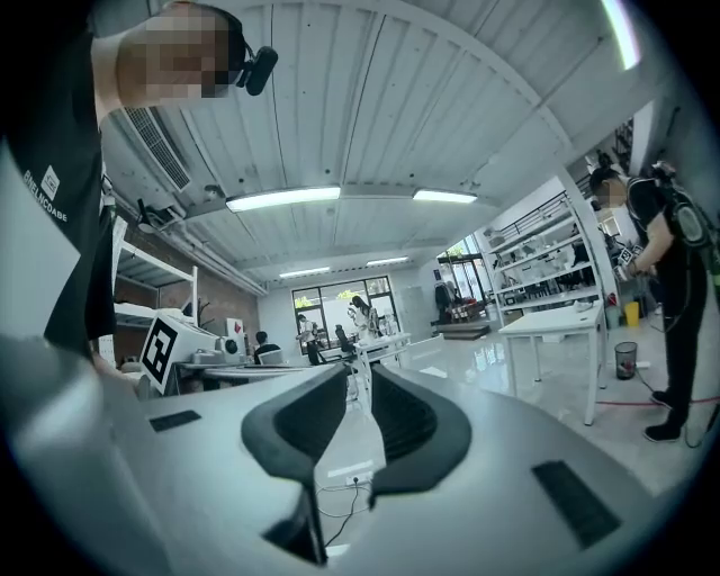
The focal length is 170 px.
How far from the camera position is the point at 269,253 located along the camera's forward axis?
11.015 ft

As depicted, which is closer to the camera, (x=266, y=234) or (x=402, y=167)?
(x=402, y=167)

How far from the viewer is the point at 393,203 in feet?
8.692

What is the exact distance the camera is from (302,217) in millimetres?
2526

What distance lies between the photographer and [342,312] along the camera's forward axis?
4.894m

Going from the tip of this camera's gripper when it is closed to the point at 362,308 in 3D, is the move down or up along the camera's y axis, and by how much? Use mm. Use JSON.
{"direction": "down", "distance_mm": 404}

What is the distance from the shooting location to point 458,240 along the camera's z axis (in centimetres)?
429.4

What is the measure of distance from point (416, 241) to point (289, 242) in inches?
123.56

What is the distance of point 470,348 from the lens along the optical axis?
121.10 inches

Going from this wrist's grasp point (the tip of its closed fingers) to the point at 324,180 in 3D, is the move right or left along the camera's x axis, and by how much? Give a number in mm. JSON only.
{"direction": "left", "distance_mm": 457}

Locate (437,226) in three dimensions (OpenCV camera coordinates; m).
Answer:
(1.810, -1.362, 3.770)

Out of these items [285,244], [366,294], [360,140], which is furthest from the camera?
[366,294]

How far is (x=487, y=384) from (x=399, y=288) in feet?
12.142

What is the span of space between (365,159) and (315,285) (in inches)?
142.78

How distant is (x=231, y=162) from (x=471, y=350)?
4703mm

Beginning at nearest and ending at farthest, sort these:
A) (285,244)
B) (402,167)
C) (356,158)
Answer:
(356,158) → (402,167) → (285,244)

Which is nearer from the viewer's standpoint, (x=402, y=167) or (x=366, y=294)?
(x=402, y=167)

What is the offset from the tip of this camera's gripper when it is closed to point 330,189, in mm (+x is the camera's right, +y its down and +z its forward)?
(-318, -1024, 1504)

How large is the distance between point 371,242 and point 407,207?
4.427ft

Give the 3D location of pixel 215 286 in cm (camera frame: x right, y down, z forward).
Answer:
(-279.0, 5.7, 265.2)

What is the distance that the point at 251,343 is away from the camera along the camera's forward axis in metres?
3.670

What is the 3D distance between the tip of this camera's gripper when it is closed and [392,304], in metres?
5.059

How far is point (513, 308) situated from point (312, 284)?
4860mm

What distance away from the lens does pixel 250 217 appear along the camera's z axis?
2168 millimetres

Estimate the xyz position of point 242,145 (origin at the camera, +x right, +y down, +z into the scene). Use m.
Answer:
(-1.137, -1.315, 1.148)

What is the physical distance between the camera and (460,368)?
233.8cm

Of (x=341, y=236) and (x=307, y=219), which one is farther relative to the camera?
(x=341, y=236)
